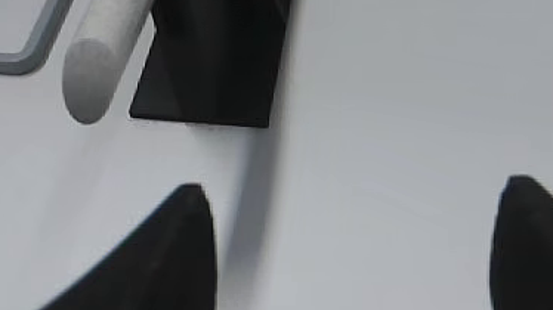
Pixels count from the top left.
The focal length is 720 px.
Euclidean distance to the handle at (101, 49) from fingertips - 17 cm
